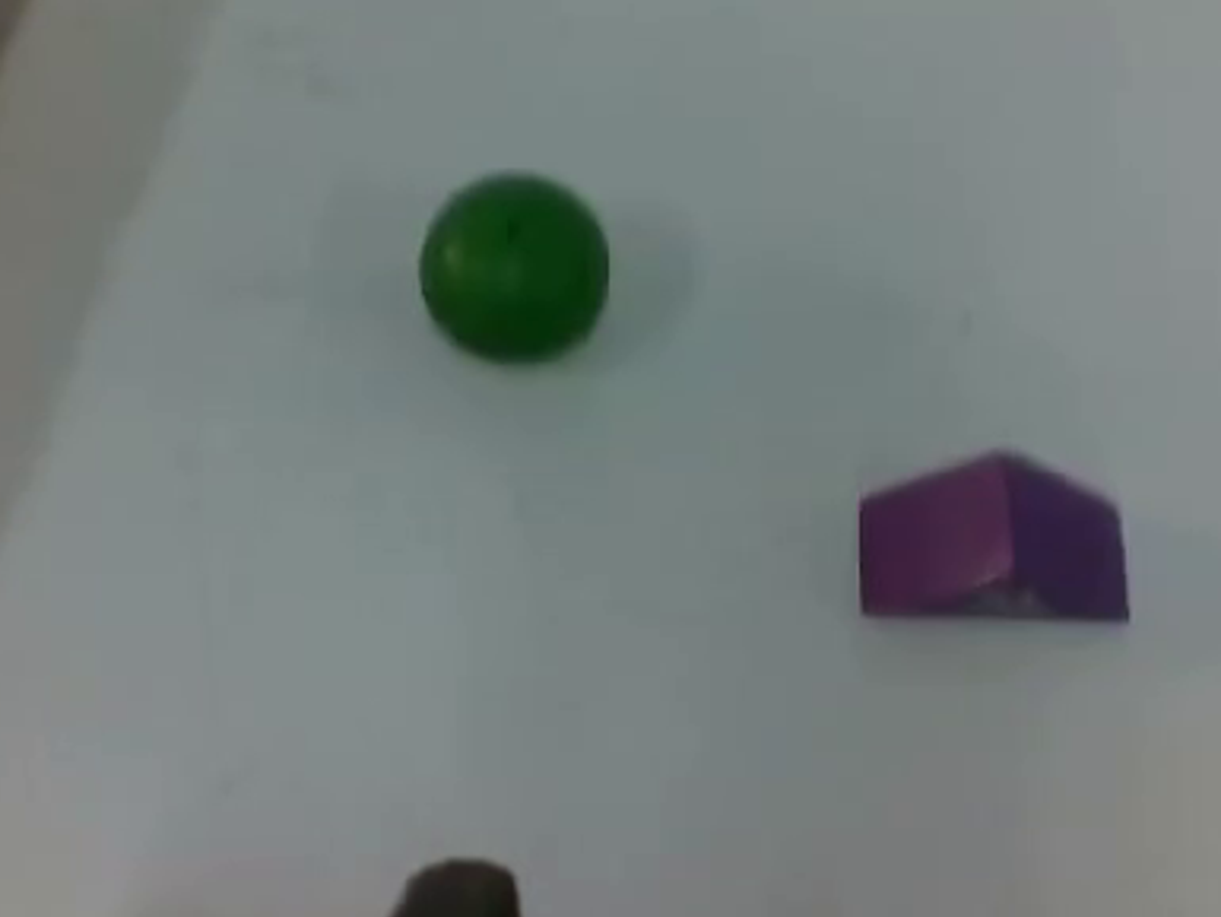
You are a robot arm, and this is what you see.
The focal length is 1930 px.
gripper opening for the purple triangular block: 3.4cm
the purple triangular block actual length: 5.8cm
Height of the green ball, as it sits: 3.9cm
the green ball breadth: 4.3cm
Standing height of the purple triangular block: 3.5cm
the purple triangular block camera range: 40.9cm
